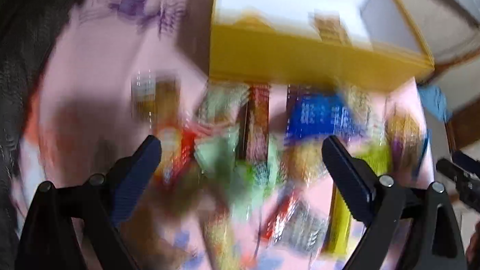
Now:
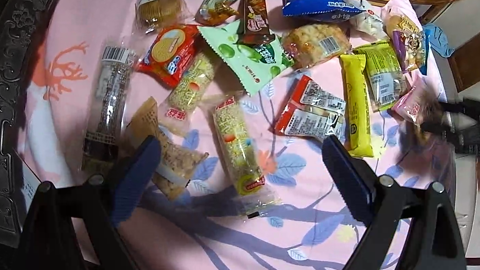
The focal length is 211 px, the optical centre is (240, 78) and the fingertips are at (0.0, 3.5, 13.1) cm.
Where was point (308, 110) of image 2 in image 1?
[292, 229]
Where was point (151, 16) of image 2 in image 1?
[147, 113]
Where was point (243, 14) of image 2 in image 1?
[243, 130]
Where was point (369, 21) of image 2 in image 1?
[371, 128]
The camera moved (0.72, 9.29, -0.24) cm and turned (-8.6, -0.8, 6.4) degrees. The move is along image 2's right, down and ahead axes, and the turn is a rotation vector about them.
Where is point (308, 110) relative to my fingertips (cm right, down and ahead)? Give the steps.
Same point in image 1: (292, 229)
Lens distortion: too large to triangulate
Estimated depth ≈ 21.0 cm
Right of the camera ≈ 7.1 cm
Down from the camera ≈ 3.3 cm
From the fingertips = (right, down, depth) - fingertips = (7.1, 3.3, 21.0) - (0.0, 3.5, 13.1) = (7.1, -0.2, 7.9) cm
If I closed now, would that point be between the fingertips? no
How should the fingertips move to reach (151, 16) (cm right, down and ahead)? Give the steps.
Same point in image 1: (147, 113)
Lens distortion: too large to triangulate
Estimated depth ≈ 23.3 cm
Right of the camera ≈ -10.9 cm
Down from the camera ≈ -7.5 cm
From the fingertips = (right, down, depth) - fingertips = (-10.9, -7.5, 23.3) - (0.0, 3.5, 13.1) = (-10.9, -11.0, 10.2) cm
If I closed now, would that point be between the fingertips? no
